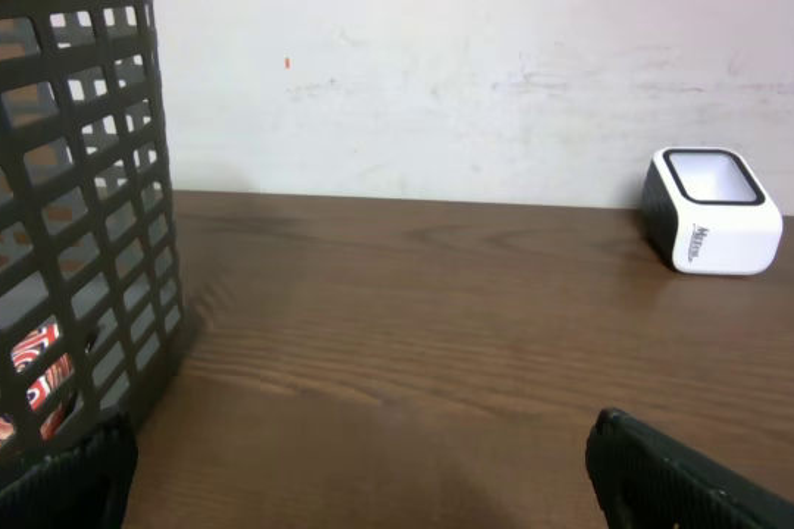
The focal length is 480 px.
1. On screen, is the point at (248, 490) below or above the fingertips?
Below.
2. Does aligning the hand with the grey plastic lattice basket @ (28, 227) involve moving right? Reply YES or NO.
NO.
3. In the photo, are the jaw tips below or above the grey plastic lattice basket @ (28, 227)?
Below.
